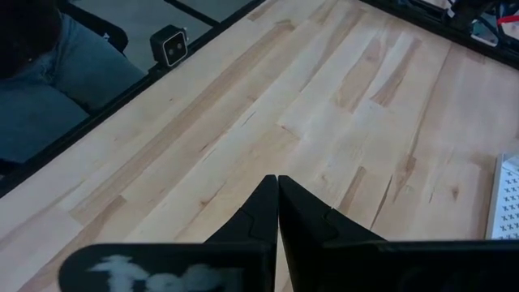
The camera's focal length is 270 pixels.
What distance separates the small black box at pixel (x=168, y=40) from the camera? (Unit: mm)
Approximately 377 mm

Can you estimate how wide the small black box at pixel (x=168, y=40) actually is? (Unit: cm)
Approximately 5.1 cm

